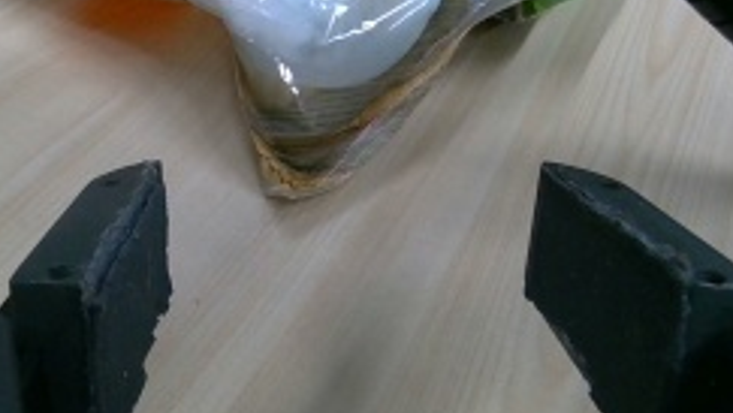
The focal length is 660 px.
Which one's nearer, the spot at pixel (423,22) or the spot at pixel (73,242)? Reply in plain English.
The spot at pixel (73,242) is nearer.
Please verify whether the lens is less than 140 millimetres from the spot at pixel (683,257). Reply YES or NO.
YES
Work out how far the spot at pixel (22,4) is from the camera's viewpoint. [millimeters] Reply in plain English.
The depth is 230 millimetres.
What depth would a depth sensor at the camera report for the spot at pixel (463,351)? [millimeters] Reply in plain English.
Roughly 182 millimetres from the viewpoint.
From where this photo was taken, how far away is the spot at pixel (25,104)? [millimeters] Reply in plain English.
The spot at pixel (25,104) sits about 201 millimetres away.
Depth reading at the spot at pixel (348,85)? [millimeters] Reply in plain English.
Somewhere near 201 millimetres.
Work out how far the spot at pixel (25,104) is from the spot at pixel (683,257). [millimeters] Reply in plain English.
Roughly 195 millimetres.
